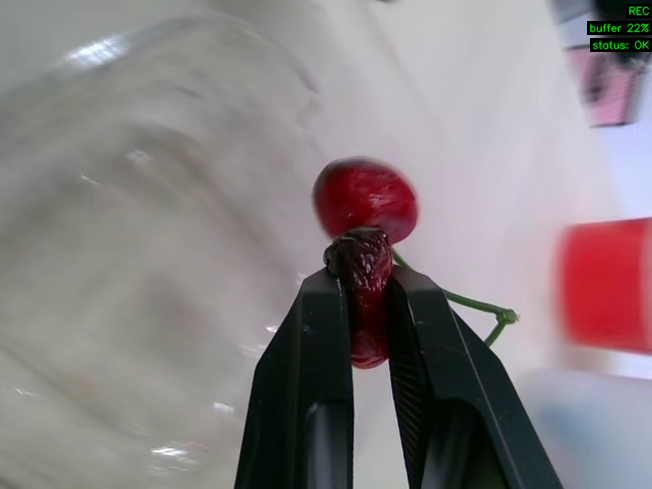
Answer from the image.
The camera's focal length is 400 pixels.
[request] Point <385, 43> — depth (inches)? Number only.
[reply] 11.0
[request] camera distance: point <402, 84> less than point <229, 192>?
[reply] nope
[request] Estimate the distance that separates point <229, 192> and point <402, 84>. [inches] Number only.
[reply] 6.4
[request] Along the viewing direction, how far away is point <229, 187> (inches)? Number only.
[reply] 7.8
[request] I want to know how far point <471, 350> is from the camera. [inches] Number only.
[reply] 2.6
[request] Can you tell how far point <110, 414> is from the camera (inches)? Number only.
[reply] 6.2
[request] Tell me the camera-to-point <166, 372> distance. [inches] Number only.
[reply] 6.8
